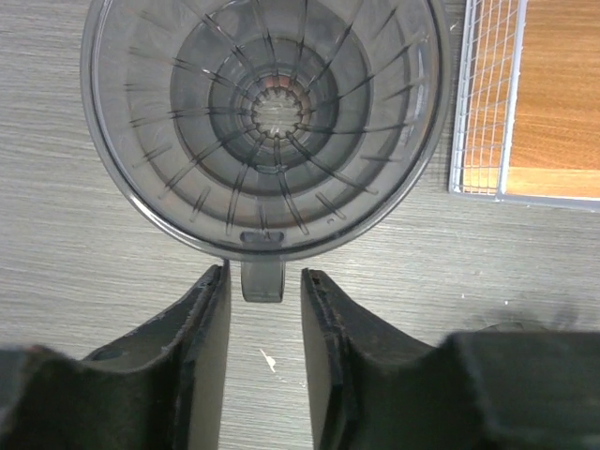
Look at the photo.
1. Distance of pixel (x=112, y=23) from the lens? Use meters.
0.110 m
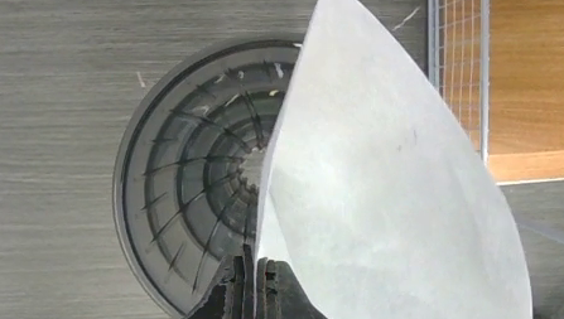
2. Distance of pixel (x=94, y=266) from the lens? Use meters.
0.385 m
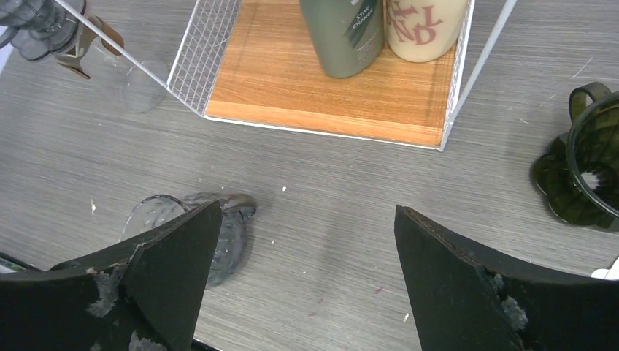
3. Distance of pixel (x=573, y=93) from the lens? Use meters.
0.265 m
